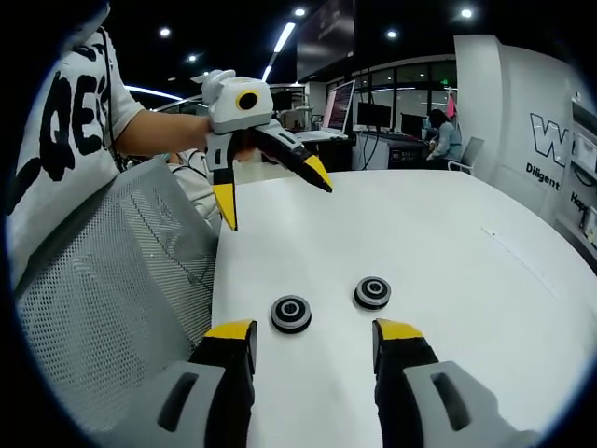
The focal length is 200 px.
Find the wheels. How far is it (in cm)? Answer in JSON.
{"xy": [291, 315], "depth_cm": 18.8}
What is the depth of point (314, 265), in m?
0.278
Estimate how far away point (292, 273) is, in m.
0.266
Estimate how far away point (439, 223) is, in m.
0.369
